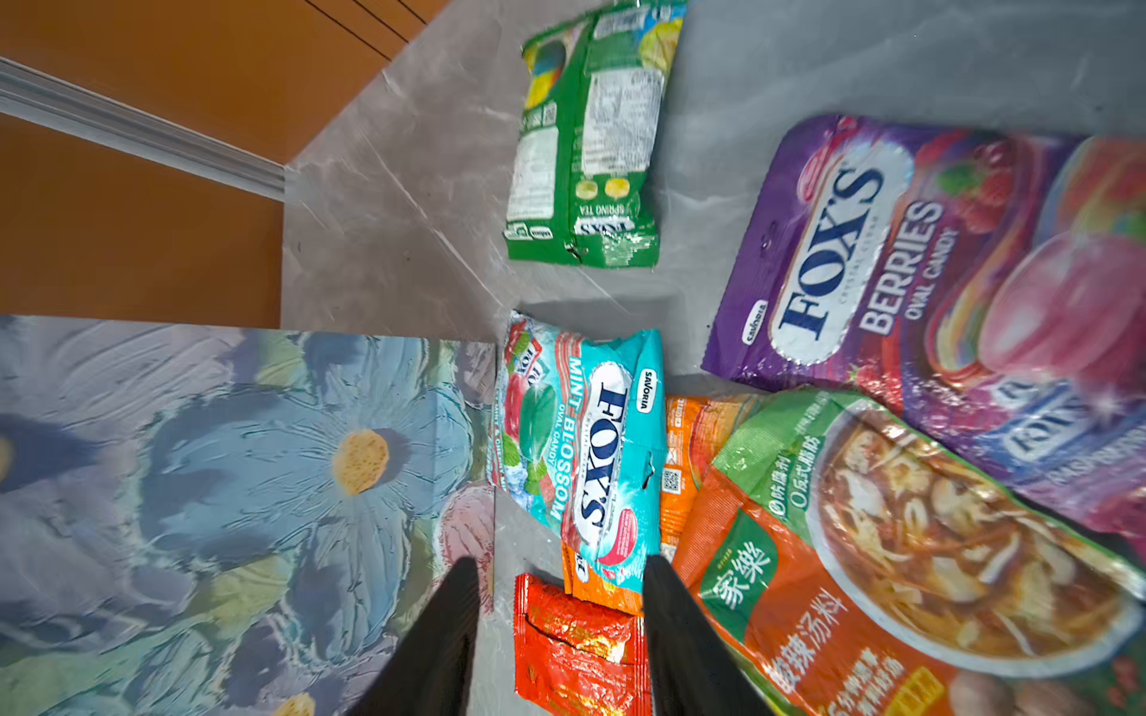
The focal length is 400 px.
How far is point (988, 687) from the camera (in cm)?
14.3
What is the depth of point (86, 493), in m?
0.160
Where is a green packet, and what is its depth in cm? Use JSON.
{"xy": [579, 217], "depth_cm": 27.7}
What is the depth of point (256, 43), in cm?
46.1
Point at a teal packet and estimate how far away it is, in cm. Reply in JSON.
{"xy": [579, 438], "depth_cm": 25.1}
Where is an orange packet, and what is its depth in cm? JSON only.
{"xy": [579, 645], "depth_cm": 26.9}
